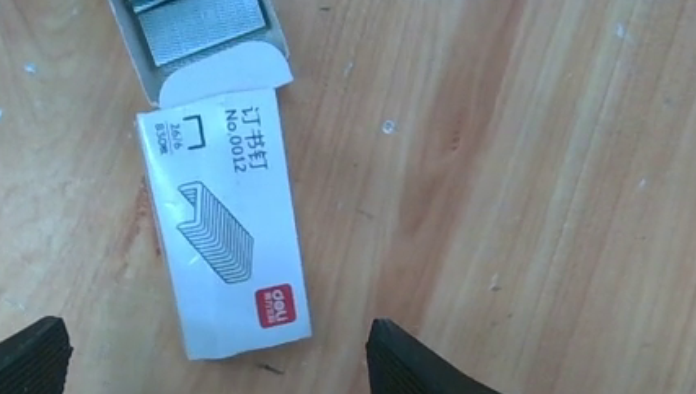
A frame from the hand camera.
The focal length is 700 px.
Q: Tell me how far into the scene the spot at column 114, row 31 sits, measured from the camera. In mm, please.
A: roughly 160 millimeters
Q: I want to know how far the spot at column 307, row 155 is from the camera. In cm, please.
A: roughly 16.8 centimeters
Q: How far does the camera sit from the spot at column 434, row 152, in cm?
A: roughly 17.1 centimeters
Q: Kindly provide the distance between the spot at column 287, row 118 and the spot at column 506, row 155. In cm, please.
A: roughly 5.2 centimeters
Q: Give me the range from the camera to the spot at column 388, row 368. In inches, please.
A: roughly 5.0 inches
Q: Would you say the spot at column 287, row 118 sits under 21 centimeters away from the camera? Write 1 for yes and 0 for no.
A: 1
